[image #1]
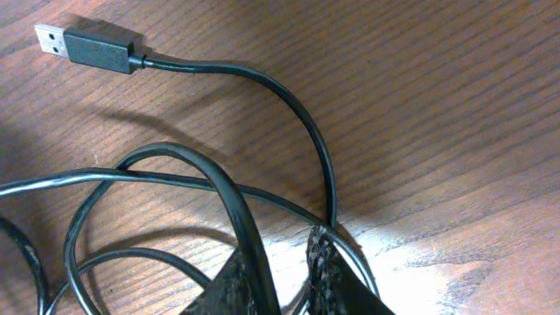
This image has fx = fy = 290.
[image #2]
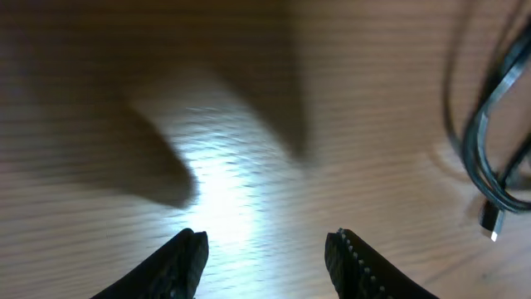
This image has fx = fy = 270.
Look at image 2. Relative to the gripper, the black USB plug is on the right.
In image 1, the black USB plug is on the left.
